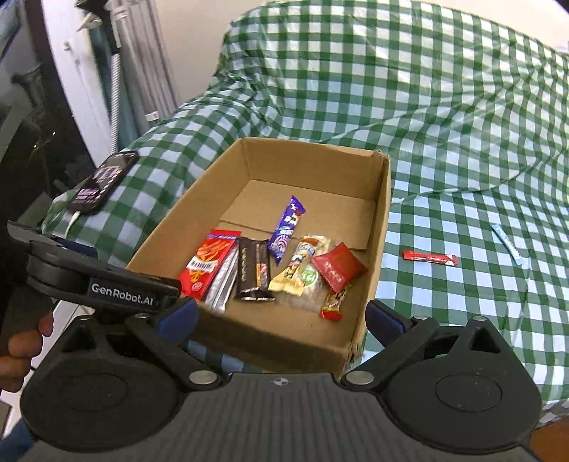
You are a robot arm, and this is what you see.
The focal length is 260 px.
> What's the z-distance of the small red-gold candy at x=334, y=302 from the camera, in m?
0.326 metres
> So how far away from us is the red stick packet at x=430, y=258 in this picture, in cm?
39.8 centimetres
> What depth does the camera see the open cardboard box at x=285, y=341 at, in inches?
8.7 inches
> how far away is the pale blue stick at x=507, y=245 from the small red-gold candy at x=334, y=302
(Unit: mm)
385 millimetres
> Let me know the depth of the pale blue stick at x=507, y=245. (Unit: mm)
385 millimetres
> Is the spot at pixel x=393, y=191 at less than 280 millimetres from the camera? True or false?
false
